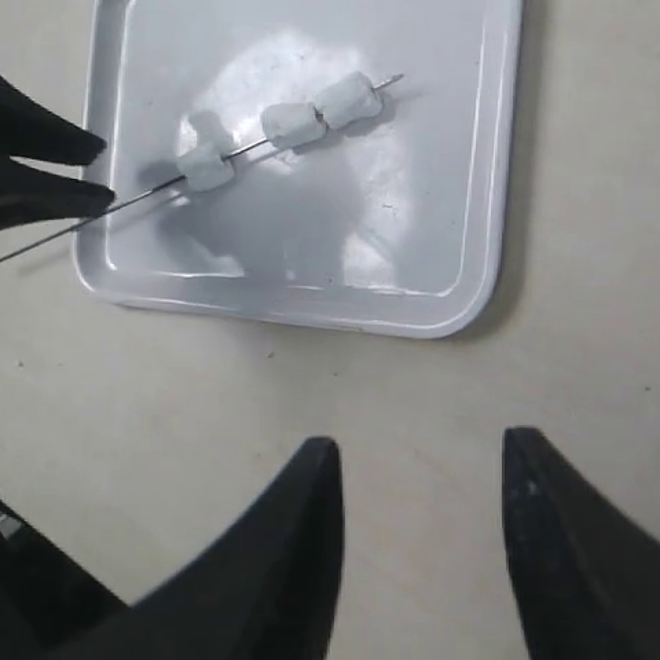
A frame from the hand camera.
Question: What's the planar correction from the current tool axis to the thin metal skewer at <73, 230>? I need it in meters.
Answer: left by 0.201, down by 0.028

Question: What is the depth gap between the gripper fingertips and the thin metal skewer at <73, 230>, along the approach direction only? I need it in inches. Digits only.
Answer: 11.7

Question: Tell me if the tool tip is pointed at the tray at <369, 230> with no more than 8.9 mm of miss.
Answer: No.

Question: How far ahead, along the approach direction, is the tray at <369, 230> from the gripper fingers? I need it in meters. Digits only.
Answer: 0.208

